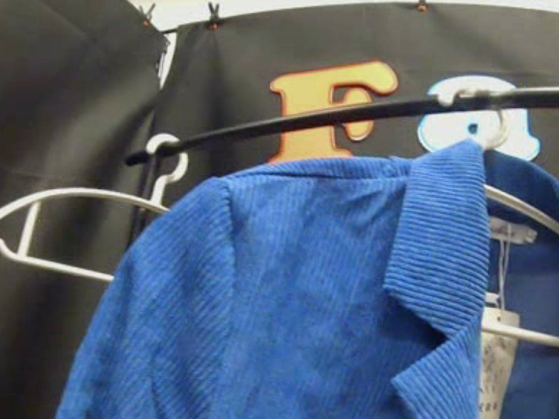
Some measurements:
The distance between the camera and the spot at (393, 246) comes out to 245 millimeters.
For the spot at (278, 218) versus the spot at (224, 54), the deeper object is the spot at (224, 54).
The spot at (441, 318) and the spot at (278, 218) are 102 millimeters apart.
The camera sees the spot at (447, 48) at a depth of 937 millimeters.
